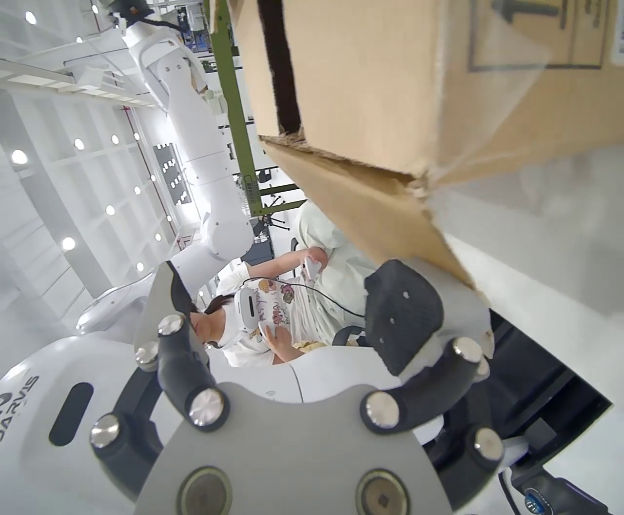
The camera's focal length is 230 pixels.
Q: What's farther from the viewpoint: point (265, 73) or point (327, 228)?
a: point (327, 228)
b: point (265, 73)
A: a
Q: What's farther from the viewpoint: point (250, 476) or point (96, 48)?
a: point (96, 48)
b: point (250, 476)
A: a
Q: What's farther from the viewpoint: point (445, 322) or point (113, 151)?
a: point (113, 151)
b: point (445, 322)
A: a
Q: What distance separates point (68, 244) from the camera?
a: 432.1 cm
b: 664.3 cm
A: a
Q: Please determine how far apart point (68, 244) and point (113, 151) are.
a: 146.2 cm
b: 79.0 cm
c: 500.5 cm
d: 270.5 cm
A: d
